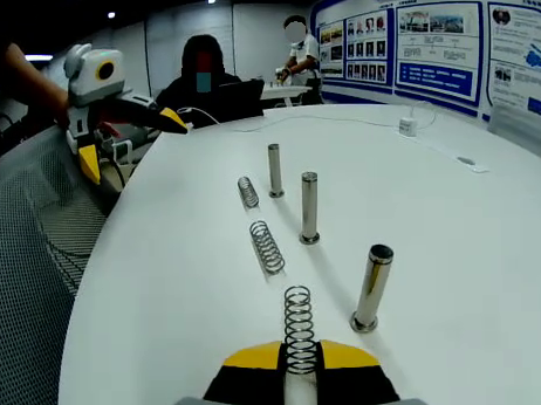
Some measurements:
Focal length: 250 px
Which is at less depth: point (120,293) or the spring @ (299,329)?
the spring @ (299,329)
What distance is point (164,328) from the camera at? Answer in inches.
5.4 in
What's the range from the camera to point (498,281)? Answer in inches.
5.0 in
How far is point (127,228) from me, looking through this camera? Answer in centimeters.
25.0 cm
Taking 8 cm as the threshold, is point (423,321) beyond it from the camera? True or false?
true
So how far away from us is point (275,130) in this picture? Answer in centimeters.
56.5 cm
